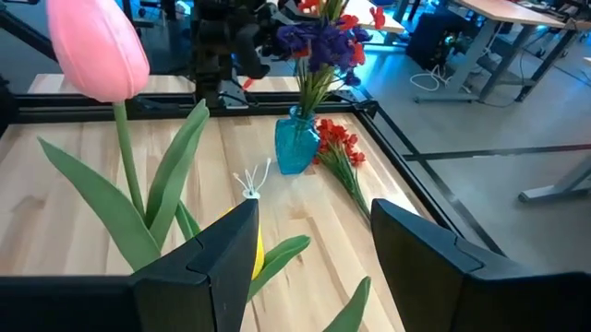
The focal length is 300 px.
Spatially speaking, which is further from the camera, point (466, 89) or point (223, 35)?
point (466, 89)

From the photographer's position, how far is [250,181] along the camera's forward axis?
54.2 centimetres

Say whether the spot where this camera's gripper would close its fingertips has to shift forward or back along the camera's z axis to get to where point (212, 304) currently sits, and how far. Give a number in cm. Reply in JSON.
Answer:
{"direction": "back", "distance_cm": 4.8}

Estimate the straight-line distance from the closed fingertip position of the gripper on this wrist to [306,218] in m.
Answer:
0.41

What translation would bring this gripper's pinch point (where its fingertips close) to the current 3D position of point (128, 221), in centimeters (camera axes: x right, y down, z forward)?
(-8.9, 1.0, 3.2)

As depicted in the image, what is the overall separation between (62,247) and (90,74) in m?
0.40

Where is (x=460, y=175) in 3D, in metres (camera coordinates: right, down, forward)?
(1.160, 0.092, 2.071)

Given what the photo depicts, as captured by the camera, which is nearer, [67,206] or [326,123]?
[67,206]

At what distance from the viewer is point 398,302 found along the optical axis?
8.6 cm

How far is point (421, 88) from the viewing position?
9.807ft

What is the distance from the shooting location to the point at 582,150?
104.14 inches

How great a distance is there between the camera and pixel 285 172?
572 millimetres

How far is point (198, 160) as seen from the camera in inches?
22.08

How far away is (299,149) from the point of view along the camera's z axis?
0.53m

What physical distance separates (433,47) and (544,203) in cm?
199.7

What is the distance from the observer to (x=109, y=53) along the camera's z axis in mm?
107

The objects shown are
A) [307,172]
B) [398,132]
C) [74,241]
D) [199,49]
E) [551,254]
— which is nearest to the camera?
[74,241]

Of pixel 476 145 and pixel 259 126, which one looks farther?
pixel 476 145

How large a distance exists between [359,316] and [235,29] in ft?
1.33

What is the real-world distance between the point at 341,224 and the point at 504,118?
10.116 ft

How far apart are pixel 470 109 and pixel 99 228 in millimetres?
3200

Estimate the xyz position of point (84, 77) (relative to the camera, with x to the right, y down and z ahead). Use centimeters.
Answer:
(-7.6, -3.1, 10.9)

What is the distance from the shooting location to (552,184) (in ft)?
7.16

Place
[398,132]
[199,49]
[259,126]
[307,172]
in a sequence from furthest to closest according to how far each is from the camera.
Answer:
[398,132]
[259,126]
[307,172]
[199,49]

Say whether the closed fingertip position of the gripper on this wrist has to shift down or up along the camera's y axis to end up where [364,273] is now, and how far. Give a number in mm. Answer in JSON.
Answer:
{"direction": "down", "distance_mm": 149}

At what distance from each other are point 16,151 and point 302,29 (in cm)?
51.3

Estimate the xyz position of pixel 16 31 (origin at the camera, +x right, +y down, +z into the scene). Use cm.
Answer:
(-42.5, -20.0, 45.5)
